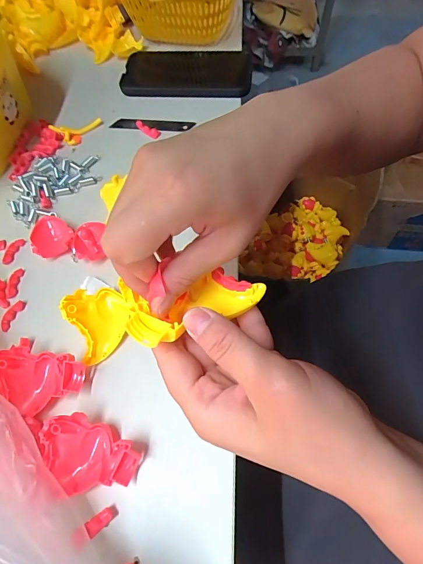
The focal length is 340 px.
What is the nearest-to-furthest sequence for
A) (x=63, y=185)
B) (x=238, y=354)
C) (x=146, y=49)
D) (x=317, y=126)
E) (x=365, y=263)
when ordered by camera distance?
1. (x=238, y=354)
2. (x=317, y=126)
3. (x=63, y=185)
4. (x=146, y=49)
5. (x=365, y=263)

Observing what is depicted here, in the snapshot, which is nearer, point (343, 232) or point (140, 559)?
point (140, 559)

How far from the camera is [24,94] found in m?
0.407

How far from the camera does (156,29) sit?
464 millimetres

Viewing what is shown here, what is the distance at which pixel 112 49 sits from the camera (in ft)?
1.516

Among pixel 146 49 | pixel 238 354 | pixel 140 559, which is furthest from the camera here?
pixel 146 49

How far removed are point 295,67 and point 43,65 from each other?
1378 mm

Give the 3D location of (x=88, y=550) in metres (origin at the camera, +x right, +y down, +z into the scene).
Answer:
(-0.077, 0.169, 0.215)

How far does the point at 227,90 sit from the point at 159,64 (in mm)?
137

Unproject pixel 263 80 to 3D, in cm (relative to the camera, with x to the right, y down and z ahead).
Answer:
(23.7, -91.7, 154.9)

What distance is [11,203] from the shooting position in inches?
14.01

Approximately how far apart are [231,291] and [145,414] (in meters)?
0.121

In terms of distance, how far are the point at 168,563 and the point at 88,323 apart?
0.177 m

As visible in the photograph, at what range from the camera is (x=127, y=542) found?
224 mm

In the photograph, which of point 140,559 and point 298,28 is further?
point 298,28

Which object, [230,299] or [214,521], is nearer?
[230,299]

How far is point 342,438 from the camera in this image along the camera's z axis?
0.493ft

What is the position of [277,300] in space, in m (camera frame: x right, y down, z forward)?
(0.109, 0.030, 0.564)

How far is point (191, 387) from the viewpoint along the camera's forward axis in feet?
0.582

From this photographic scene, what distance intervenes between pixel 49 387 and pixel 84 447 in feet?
0.188

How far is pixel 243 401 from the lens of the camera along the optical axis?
164 mm

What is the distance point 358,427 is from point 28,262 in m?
0.311

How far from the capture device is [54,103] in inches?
18.61
